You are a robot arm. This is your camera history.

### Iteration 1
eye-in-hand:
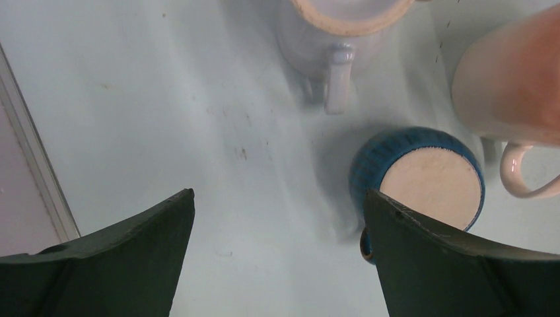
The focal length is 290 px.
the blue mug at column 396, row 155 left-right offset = right by 7.2 cm
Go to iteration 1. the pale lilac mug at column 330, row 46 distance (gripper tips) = 8.7 cm
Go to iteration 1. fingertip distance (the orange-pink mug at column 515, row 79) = 14.8 cm

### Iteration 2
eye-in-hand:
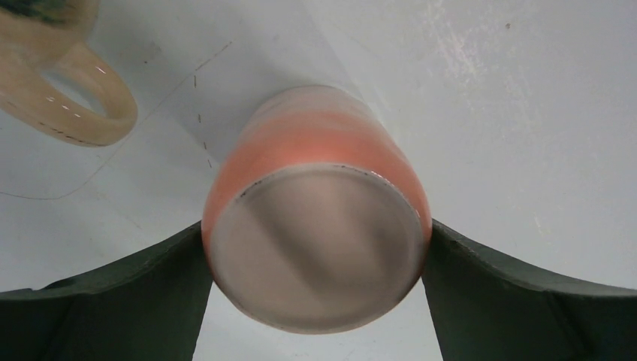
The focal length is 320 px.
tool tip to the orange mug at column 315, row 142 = 5.9 cm
